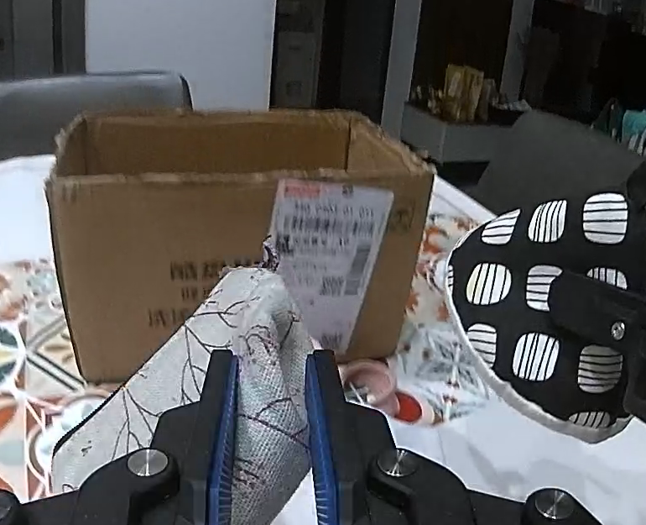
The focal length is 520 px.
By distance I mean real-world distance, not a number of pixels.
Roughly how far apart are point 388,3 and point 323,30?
79.9 centimetres

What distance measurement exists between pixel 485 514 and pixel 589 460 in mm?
311

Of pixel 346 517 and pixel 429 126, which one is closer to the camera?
pixel 346 517

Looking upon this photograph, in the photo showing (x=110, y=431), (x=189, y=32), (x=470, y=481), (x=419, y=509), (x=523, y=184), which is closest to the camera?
(x=419, y=509)

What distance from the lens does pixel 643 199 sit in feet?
0.485

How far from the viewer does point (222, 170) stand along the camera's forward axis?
417 mm

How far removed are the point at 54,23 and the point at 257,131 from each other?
50.42 inches

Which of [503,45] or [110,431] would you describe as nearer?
[110,431]

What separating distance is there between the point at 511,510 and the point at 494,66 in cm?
312.7

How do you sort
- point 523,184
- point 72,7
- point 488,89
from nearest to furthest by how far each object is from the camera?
point 523,184 → point 72,7 → point 488,89

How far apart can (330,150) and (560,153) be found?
387mm

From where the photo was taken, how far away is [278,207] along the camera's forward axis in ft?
0.959

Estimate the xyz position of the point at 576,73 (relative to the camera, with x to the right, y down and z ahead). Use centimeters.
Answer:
(167.4, -118.4, 290.0)

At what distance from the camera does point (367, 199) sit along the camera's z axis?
307 mm

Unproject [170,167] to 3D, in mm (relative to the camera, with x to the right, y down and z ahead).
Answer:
(-123, -77, 403)

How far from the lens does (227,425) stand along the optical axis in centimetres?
9.1

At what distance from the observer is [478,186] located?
757 mm

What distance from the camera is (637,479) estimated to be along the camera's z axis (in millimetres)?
298

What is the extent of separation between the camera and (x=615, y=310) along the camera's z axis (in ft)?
0.450

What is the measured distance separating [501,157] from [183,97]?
494mm

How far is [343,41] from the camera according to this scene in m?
3.345

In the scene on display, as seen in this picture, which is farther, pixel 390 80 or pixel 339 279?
pixel 390 80

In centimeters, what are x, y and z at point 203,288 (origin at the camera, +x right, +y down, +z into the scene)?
(-7.2, 1.6, 30.6)
